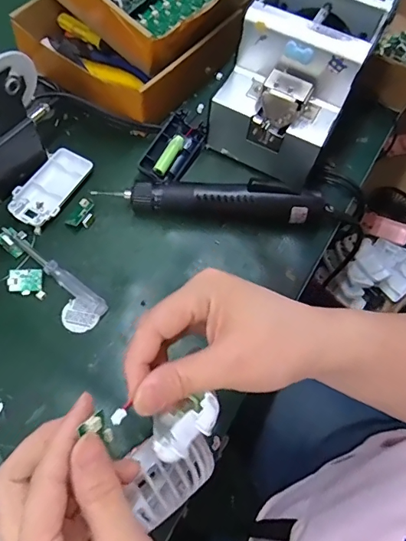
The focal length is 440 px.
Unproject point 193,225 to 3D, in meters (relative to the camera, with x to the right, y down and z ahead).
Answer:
(-0.010, -0.049, 0.461)

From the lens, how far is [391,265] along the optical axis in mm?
811

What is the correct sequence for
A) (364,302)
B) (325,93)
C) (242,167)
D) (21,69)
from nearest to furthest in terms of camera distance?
(21,69)
(325,93)
(242,167)
(364,302)

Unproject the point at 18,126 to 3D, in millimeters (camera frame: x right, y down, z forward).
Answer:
(-181, -142, 415)

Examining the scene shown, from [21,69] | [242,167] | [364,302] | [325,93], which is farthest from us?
[364,302]

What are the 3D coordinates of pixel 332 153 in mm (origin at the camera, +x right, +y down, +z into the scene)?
(155, -142, 523)

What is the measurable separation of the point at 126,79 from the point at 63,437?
16.14 inches

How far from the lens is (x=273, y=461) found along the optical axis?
540mm

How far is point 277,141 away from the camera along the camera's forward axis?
1.441 ft

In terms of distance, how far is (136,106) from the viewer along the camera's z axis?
46.8 cm

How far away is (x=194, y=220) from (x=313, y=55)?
0.20m

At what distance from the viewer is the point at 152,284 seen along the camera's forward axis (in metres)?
0.44

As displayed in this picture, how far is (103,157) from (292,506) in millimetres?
401

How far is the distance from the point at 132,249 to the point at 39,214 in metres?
0.10

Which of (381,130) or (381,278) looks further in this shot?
(381,278)

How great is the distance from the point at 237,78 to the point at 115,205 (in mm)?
191

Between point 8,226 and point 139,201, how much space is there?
13.3cm

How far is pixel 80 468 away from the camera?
0.764 feet

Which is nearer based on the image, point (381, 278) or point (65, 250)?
point (65, 250)

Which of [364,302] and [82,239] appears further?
[364,302]

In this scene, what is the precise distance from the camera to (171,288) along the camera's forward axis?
0.44 m

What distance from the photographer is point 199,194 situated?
440 millimetres

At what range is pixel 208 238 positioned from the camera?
45.9 centimetres
